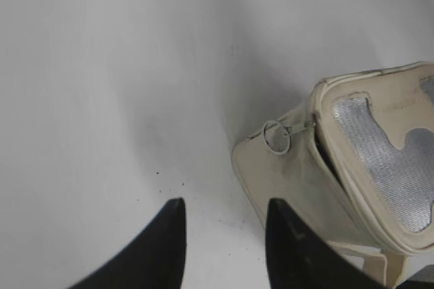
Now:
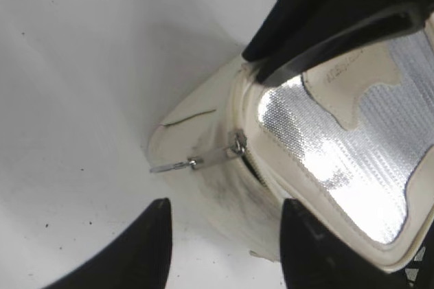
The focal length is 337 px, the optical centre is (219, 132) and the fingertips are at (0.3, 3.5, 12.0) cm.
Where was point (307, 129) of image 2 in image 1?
[364, 134]
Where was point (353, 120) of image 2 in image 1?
[399, 143]
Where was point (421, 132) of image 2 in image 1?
out of view
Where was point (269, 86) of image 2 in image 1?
[343, 96]
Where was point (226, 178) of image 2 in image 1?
[296, 149]
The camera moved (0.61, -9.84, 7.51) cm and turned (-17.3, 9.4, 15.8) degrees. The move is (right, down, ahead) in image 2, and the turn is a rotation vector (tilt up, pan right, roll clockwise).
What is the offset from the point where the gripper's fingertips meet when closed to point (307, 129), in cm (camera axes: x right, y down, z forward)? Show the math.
In image 1: (364, 134)
Lens distortion: small
Without the rotation = (364, 134) rotated by (17.3, -9.4, -15.8) degrees = (290, 0)
Shift in y = 0 - 129 = -129 px
Pixels from centre = 0 - 132 = -132 px
Depth = (focal length · move down - pixels from centre · move ahead) / shift = (337 · (-9.84) - (-132) · 7.51) / (-129) = (-3316.08 - (-991.32)) / (-129) = -2324.76 / (-129) = 18.0 cm
Right of the camera = (x - centre x) · depth / focal length = (307 - 219) · 18.0 / 337 = 4.7 cm
Down from the camera = (y - centre y) · depth / focal length = (129 - 132) · 18.0 / 337 = -0.2 cm
Offset = (right, down, depth) - fingertips = (4.7, -0.2, 18.0) - (0.3, 3.5, 12.0) = (4.4, -3.7, 6.0) cm
If I closed now, would that point be between the fingertips? no
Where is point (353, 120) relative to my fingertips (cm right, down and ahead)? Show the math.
In image 1: (399, 143)
Lens distortion: small
Without the rotation = (399, 143) rotated by (17.3, -9.4, -15.8) degrees = (324, 1)
Shift in y = 1 - 120 = -119 px
Pixels from centre = 1 - 132 = -131 px
Depth = (focal length · move down - pixels from centre · move ahead) / shift = (337 · (-9.84) - (-131) · 7.51) / (-119) = (-3316.08 - (-983.81)) / (-119) = -2332.27 / (-119) = 19.6 cm
Right of the camera = (x - centre x) · depth / focal length = (353 - 219) · 19.6 / 337 = 7.8 cm
Down from the camera = (y - centre y) · depth / focal length = (120 - 132) · 19.6 / 337 = -0.7 cm
Offset = (right, down, depth) - fingertips = (7.8, -0.7, 19.6) - (0.3, 3.5, 12.0) = (7.5, -4.2, 7.6) cm
If I closed now, would that point be between the fingertips? no
